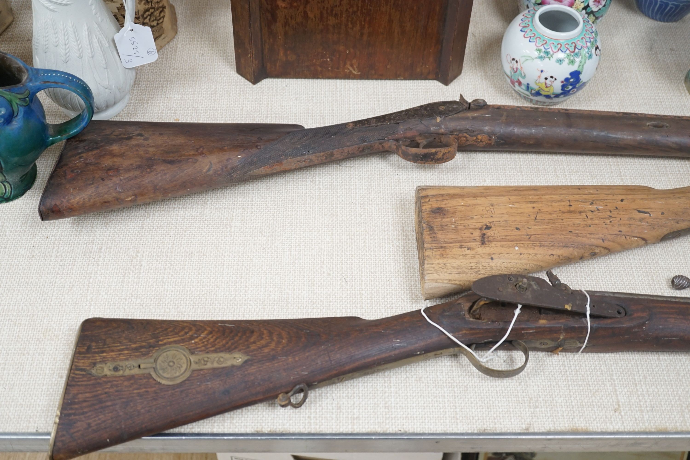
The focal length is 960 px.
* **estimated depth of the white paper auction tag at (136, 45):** 945 millimeters.
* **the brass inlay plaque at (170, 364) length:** 131 millimeters.
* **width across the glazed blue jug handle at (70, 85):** 63 millimeters.
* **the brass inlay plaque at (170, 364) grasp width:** 30 millimeters.
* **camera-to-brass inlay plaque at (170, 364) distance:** 778 millimeters.
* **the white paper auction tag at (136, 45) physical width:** 37 millimeters.
